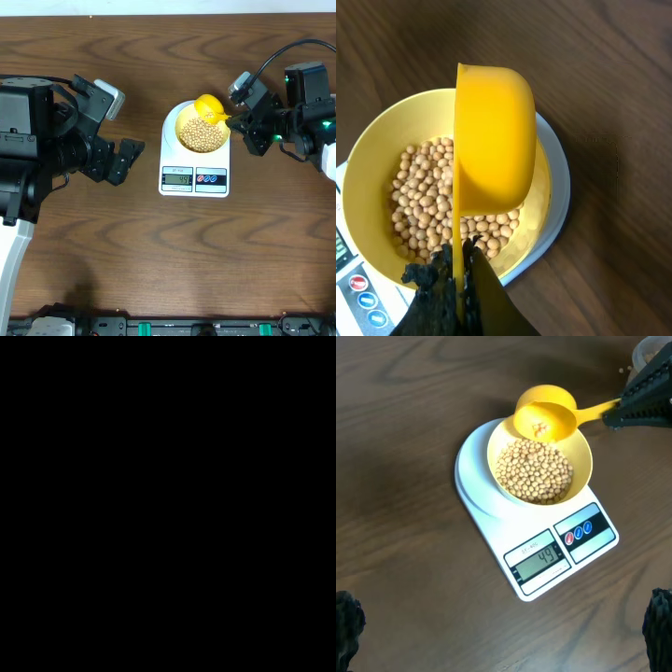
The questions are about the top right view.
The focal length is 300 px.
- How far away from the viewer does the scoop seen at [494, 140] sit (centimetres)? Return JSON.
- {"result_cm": 10.2}
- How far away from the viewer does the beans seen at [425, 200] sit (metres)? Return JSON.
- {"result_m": 0.192}
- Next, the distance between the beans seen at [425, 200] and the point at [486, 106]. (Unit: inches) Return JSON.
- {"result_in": 4.3}
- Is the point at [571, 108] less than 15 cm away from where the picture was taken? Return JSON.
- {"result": false}
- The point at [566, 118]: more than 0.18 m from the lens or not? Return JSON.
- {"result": true}
